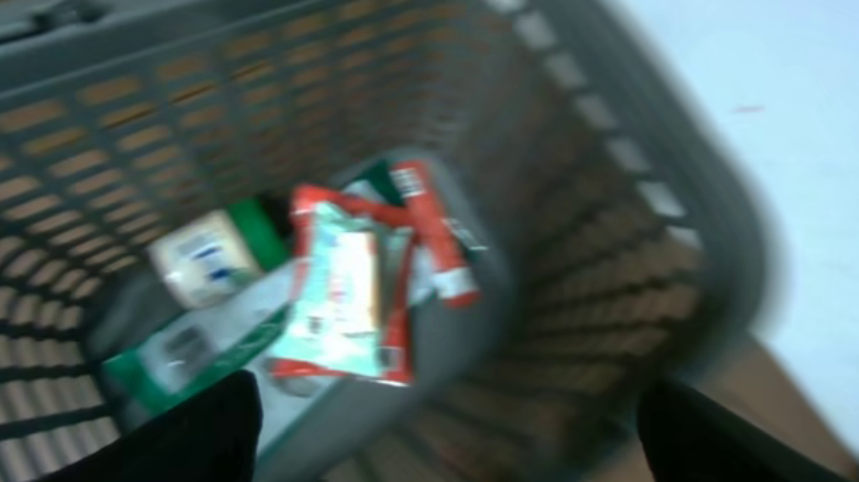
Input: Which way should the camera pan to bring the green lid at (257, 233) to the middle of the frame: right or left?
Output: left
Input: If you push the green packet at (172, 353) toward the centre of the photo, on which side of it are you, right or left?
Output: left
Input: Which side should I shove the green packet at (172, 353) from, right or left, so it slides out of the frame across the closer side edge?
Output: right
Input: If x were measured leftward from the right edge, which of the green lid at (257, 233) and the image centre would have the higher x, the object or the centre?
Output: the object
